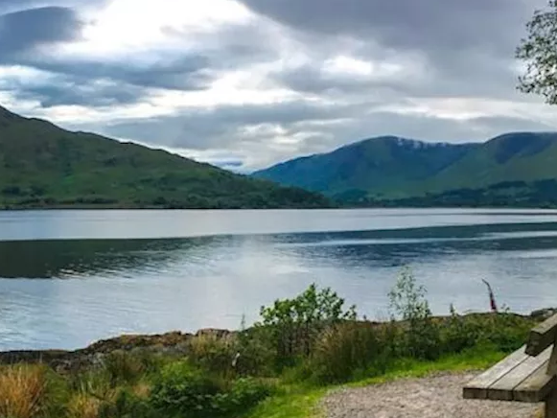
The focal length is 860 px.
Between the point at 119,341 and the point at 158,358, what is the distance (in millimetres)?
11548

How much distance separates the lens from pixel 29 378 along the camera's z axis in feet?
42.5

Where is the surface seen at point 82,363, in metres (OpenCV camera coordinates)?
(-5.31, 4.22, 22.75)

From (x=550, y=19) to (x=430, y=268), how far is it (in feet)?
158

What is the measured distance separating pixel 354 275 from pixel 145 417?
4834 cm

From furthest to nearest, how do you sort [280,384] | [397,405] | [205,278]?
[205,278] > [280,384] > [397,405]

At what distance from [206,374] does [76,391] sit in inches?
87.2

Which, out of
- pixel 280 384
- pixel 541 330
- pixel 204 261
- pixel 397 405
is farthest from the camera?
pixel 204 261

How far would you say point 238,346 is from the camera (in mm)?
16539

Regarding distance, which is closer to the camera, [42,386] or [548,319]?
[548,319]

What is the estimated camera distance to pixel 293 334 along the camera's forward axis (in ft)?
55.8

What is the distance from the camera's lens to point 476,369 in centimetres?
1373

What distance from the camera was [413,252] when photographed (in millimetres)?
80497

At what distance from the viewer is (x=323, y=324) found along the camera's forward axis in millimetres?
17138

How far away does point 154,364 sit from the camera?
1670 centimetres

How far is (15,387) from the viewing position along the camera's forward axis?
1248 cm

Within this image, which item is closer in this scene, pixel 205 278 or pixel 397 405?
pixel 397 405

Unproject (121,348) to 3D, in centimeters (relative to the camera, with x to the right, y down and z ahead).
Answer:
(-506, 451, 2714)

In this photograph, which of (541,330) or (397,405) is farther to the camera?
(397,405)

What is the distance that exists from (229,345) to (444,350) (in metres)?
4.02

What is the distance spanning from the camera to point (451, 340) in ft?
52.0

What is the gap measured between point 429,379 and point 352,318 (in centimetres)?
503

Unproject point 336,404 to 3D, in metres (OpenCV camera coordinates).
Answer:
(0.75, 2.63, 11.68)
